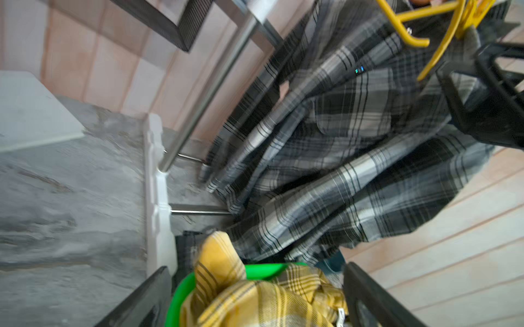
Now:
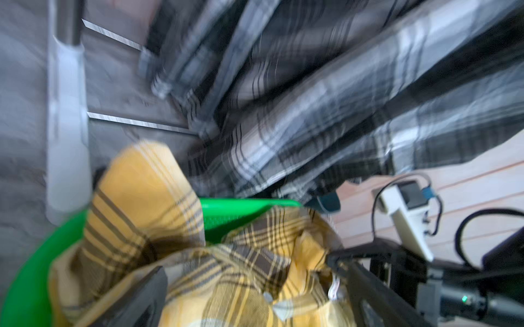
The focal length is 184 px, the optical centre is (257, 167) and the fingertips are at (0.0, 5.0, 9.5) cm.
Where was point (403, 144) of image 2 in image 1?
[367, 219]
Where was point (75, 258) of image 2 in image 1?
[191, 301]
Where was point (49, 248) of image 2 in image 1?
[177, 296]
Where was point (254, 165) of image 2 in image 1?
[274, 235]
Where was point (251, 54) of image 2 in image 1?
[268, 165]
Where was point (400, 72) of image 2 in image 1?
[351, 186]
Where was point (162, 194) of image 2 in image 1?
[226, 262]
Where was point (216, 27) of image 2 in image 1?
[250, 154]
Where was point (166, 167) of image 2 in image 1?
[227, 246]
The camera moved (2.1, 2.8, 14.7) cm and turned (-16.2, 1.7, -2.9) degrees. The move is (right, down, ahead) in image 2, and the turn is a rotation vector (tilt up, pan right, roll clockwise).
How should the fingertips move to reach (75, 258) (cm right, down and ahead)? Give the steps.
Match in image 1: (191, 301)
Lens distortion: small
Without the rotation = (191, 301) rotated by (16.2, -1.7, 2.9) degrees = (190, 231)
Shift in x = 190 − 75 = 115 px
Pixels from centre = 190 − 257 = -67 px
Depth = (focal length × move right − pixels from centre × move ahead) ÷ shift = (184 × 2.1 − (-67) × 14.7) ÷ 115 = (386.4 − (-984.9)) ÷ 115 = 1371.3 ÷ 115 = 11.9 cm
Right of the camera ≈ -11.9 cm
Down from the camera ≈ 5.6 cm
From the fingertips = (right, down, depth) − fingertips = (-11.9, 5.6, 11.9) − (0.0, 5.0, 9.5) = (-11.9, 0.6, 2.4) cm
Between the fingers? no
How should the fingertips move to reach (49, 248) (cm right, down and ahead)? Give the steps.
Match in image 1: (177, 296)
Lens distortion: small
Without the rotation = (177, 296) rotated by (16.2, -1.7, 2.9) degrees = (177, 227)
Shift in x = 177 − 49 = 128 px
Pixels from centre = 177 − 257 = -80 px
Depth = (focal length × move right − pixels from centre × move ahead) ÷ shift = (184 × 2.1 − (-80) × 14.7) ÷ 128 = (386.4 − (-1176)) ÷ 128 = 1562.4 ÷ 128 = 12.2 cm
Right of the camera ≈ -13.9 cm
Down from the camera ≈ 5.1 cm
From the fingertips = (right, down, depth) − fingertips = (-13.9, 5.1, 12.2) − (0.0, 5.0, 9.5) = (-13.9, 0.1, 2.7) cm
Between the fingers? no
